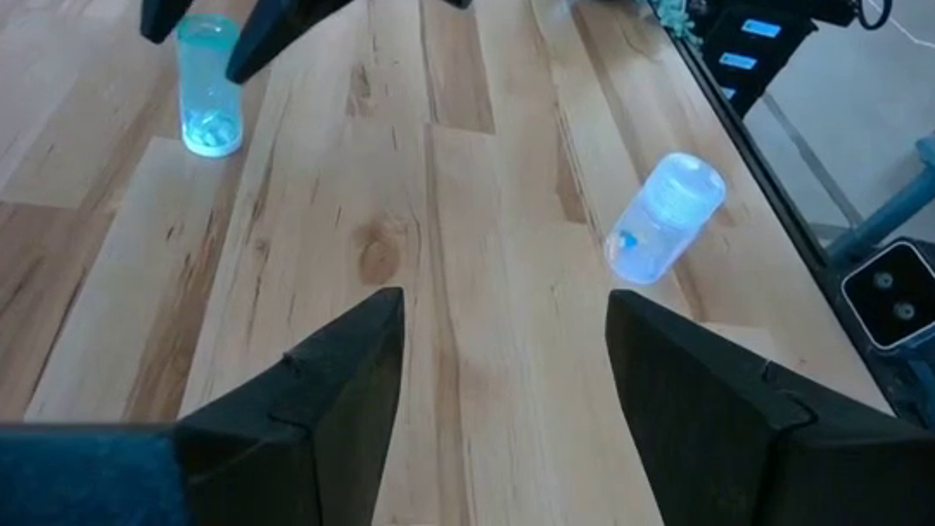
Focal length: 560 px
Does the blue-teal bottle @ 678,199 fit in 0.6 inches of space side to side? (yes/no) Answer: No.
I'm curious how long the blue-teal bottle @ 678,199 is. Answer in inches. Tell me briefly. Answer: About 2.6 inches, I think.
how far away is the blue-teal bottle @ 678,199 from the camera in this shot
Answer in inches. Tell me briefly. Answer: About 9.5 inches.
